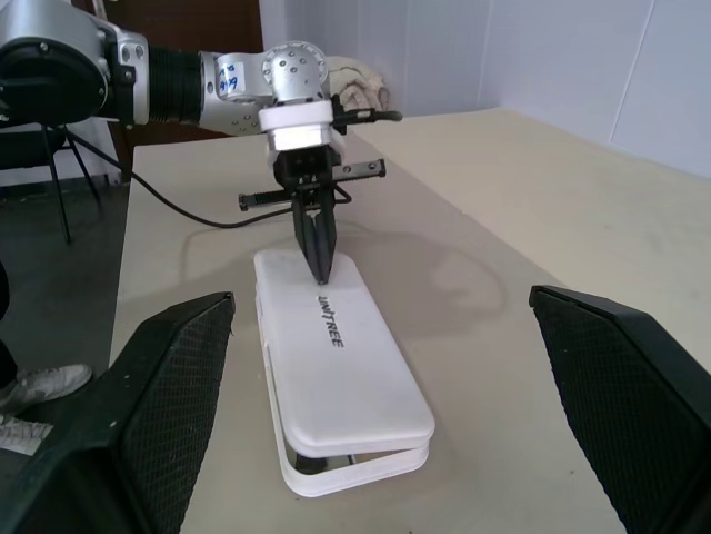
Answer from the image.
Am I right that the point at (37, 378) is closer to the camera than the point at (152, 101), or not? no
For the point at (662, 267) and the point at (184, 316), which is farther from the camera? point at (662, 267)
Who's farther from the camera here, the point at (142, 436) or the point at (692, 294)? point at (692, 294)
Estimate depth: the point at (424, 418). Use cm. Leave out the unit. 23.6
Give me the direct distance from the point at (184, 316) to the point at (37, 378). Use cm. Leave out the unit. 132.9
